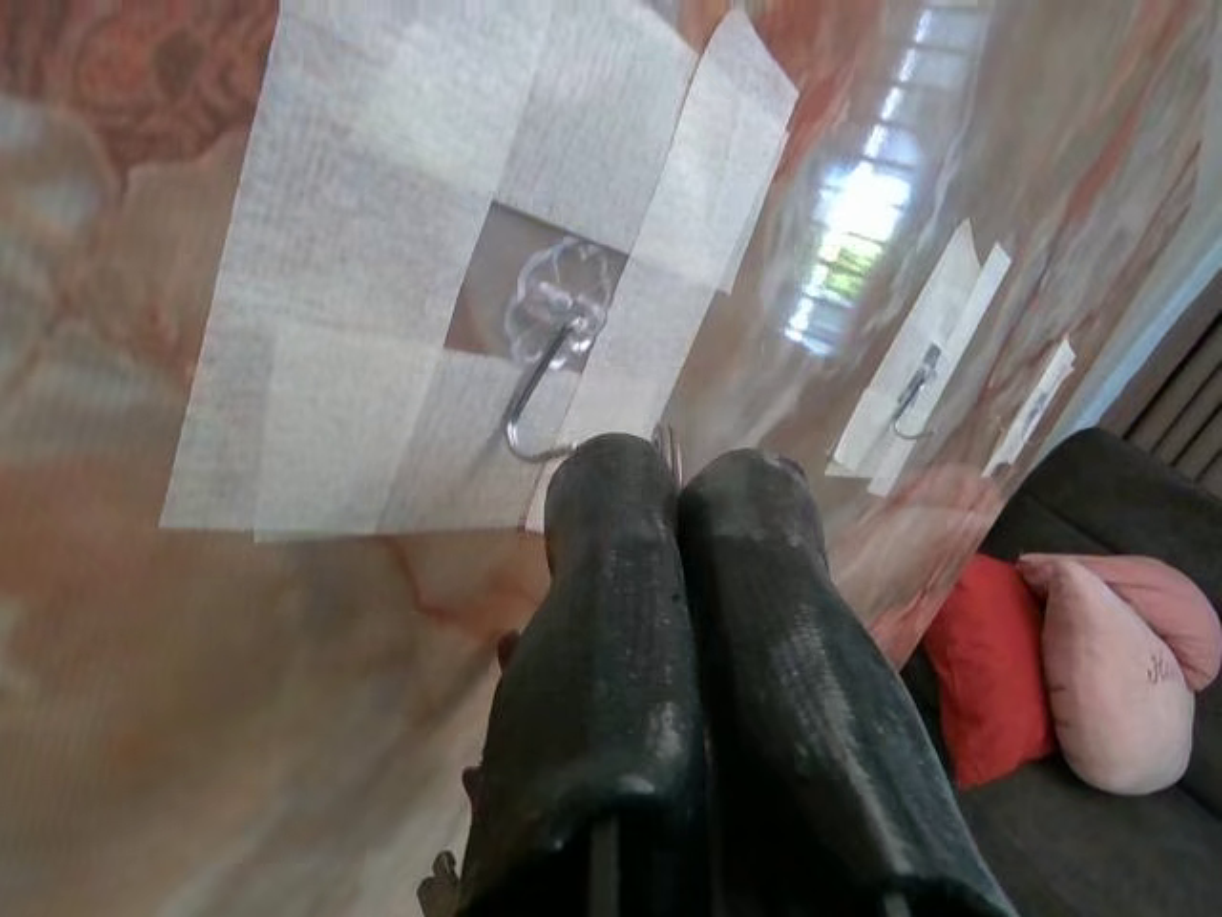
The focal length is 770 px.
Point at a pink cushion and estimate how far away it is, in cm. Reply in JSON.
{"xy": [1117, 692], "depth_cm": 101.5}
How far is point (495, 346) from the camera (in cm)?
12.7
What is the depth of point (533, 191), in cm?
11.7
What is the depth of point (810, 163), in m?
0.169
